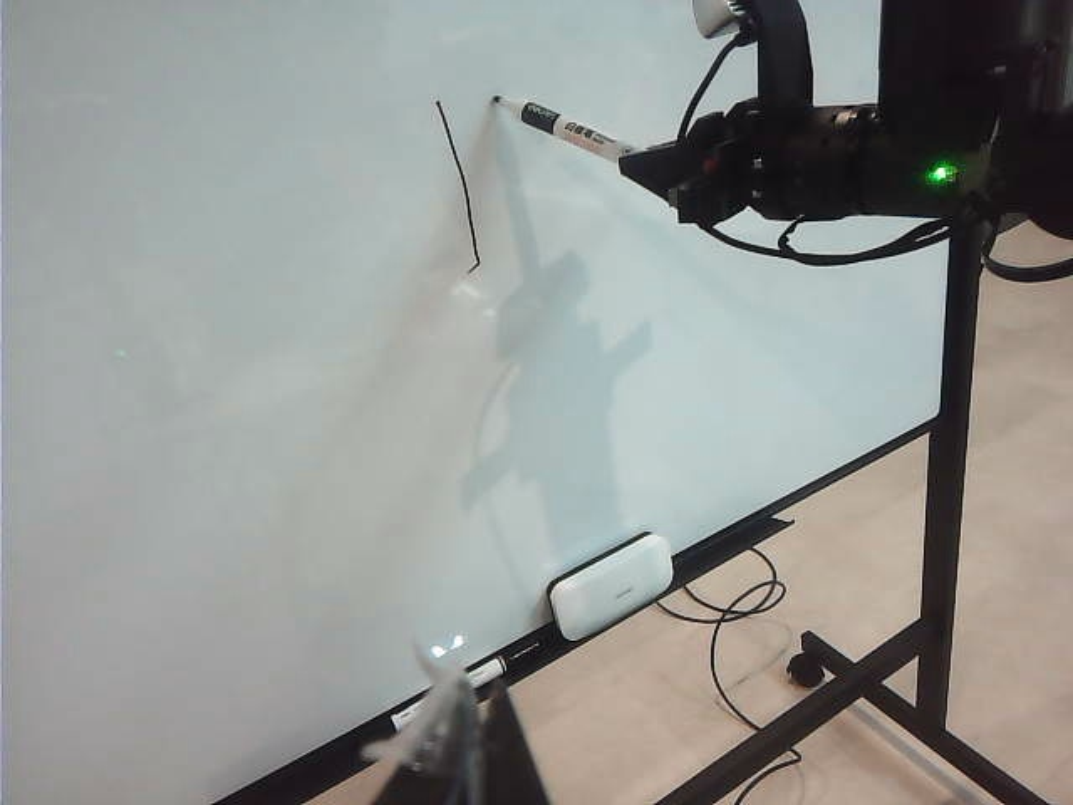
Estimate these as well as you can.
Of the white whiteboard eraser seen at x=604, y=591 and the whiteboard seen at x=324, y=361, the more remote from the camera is the white whiteboard eraser.
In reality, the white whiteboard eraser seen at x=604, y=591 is 6.3 centimetres wide.
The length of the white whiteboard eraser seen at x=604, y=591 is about 13.3 centimetres.
